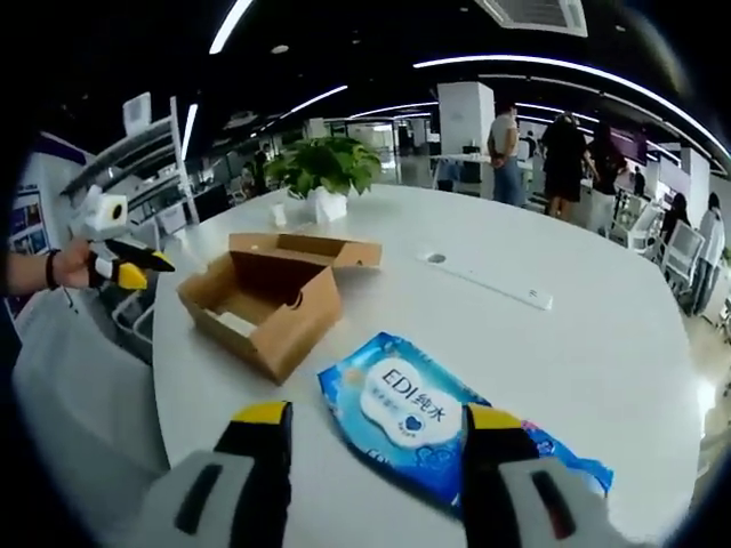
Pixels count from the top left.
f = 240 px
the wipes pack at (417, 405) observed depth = 20.8 centimeters
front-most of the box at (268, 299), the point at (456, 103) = the box at (268, 299)
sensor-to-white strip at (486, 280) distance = 41.8 centimeters
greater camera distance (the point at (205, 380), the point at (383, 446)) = the point at (205, 380)
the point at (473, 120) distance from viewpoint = 396.5 centimeters
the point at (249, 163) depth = 473.2 centimeters
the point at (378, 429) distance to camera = 19.5 centimeters
